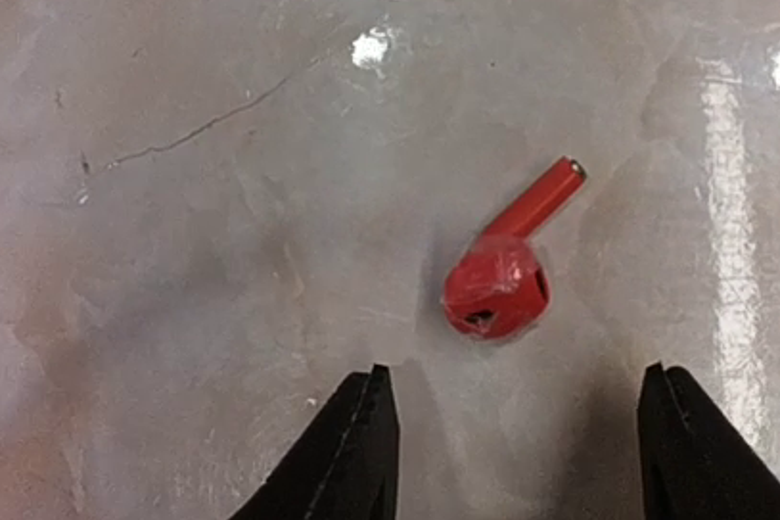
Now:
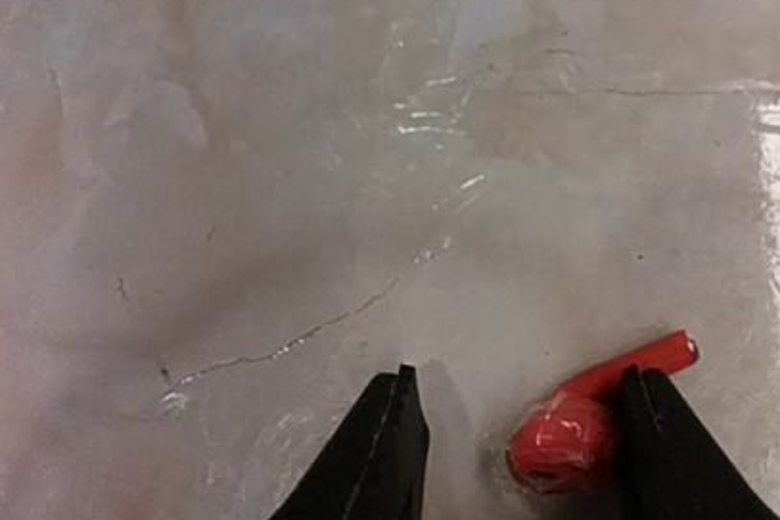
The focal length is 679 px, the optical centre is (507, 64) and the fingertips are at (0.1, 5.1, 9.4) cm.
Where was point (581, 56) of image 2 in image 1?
out of view
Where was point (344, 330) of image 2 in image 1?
[239, 122]
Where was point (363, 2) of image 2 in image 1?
out of view
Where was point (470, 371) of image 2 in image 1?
[346, 154]
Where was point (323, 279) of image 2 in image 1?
[225, 82]
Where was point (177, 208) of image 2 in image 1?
[111, 34]
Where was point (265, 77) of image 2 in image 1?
out of view
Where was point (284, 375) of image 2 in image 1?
[187, 162]
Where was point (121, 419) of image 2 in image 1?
[44, 208]
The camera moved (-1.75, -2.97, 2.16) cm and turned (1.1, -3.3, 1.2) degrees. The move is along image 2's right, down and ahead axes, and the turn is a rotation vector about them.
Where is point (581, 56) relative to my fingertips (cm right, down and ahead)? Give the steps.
In image 1: out of view, so can't triangulate
Estimated depth ≈ 12.8 cm
Right of the camera = (x - centre x) · depth / focal length = (581 - 507) · 12.8 / 679 = 1.4 cm
Down from the camera = (y - centre y) · depth / focal length = (56 - 64) · 12.8 / 679 = -0.2 cm
Offset = (right, down, depth) - fingertips = (1.4, -0.2, 12.8) - (0.1, 5.1, 9.4) = (1.3, -5.3, 3.4) cm
Between the fingers? no
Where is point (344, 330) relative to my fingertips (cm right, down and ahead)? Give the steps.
In image 1: (239, 122)
Lens distortion: too large to triangulate
Estimated depth ≈ 10.4 cm
Right of the camera ≈ -2.7 cm
Down from the camera ≈ 4.4 cm
Offset = (right, down, depth) - fingertips = (-2.7, 4.4, 10.4) - (0.1, 5.1, 9.4) = (-2.8, -0.7, 1.0) cm
Between the fingers? maybe
